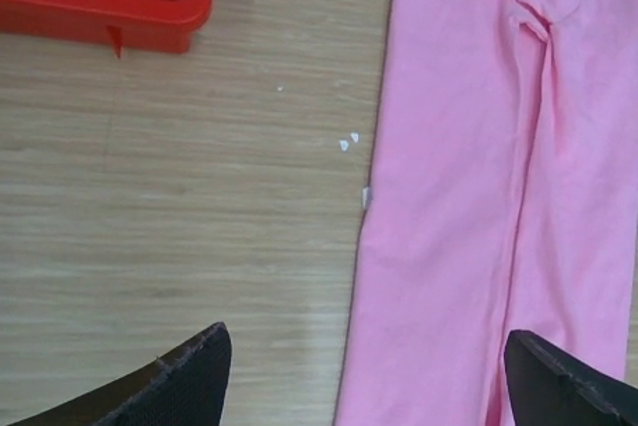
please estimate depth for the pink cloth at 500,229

16.7 in

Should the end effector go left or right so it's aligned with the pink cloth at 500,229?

right

